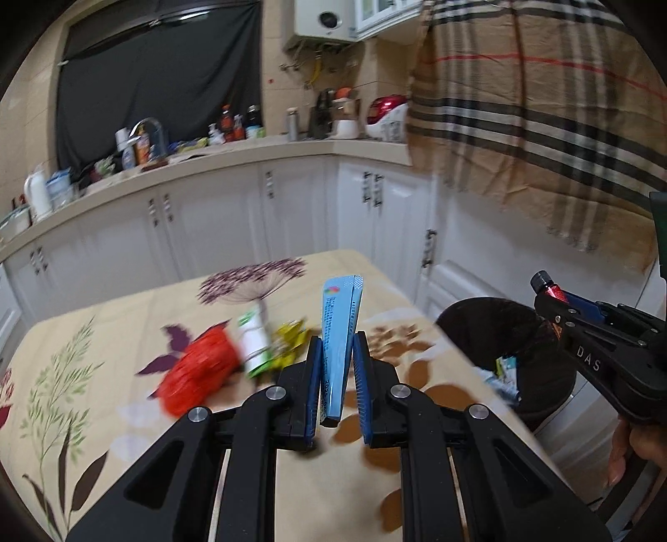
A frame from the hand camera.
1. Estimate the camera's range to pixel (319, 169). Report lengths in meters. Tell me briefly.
Estimated at 1.083 m.
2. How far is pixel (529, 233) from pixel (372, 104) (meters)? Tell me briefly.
Around 0.953 m.
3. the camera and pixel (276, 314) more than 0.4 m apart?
no
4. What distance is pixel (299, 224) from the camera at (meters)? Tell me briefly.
Depth: 1.179 m.
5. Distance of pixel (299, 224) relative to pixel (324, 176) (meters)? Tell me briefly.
approx 0.256 m
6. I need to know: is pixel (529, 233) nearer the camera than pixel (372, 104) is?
yes
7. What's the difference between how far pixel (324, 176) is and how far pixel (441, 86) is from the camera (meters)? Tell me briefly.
Close to 0.671 m.
